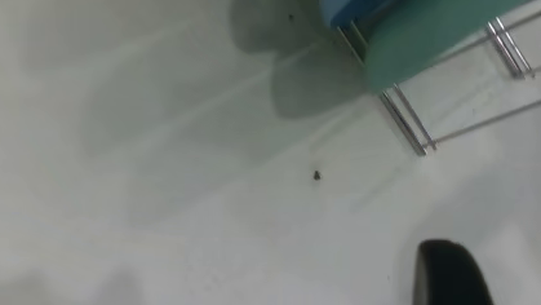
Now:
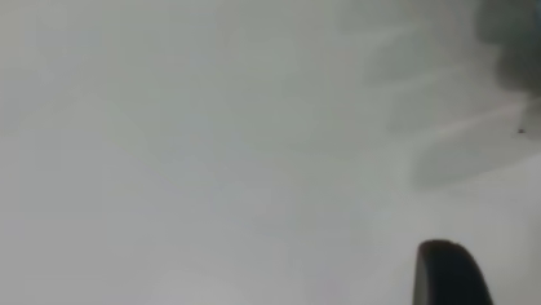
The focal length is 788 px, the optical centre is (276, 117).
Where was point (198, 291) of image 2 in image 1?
out of view
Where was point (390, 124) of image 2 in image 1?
[126, 205]
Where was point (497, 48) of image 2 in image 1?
[265, 51]
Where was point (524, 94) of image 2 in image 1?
[311, 114]
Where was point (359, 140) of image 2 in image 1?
[79, 244]
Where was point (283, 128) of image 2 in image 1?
out of view
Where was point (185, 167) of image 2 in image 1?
out of view
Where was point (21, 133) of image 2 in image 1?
out of view
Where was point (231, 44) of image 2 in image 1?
out of view
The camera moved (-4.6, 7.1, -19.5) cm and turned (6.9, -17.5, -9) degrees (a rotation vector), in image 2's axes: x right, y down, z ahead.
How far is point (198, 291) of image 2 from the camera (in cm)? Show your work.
In image 1: out of view, so can't triangulate
Depth by eye: about 47.4 cm
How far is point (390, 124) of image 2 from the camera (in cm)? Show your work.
In image 1: (126, 205)
Lens distortion: small
Without the rotation = (126, 205) rotated by (-6.9, 17.5, 9) degrees = (348, 295)
Parallax in y = 295 - 124 = 171 px
Pixels from centre = 295 - 117 = 178 px
Depth = (focal length * move down - pixels from centre * move ahead) / parallax = (788 * 7.1 - 178 * (-19.5)) / 171 = (5594.8 - (-3471)) / 171 = 9065.8 / 171 = 53.0 cm
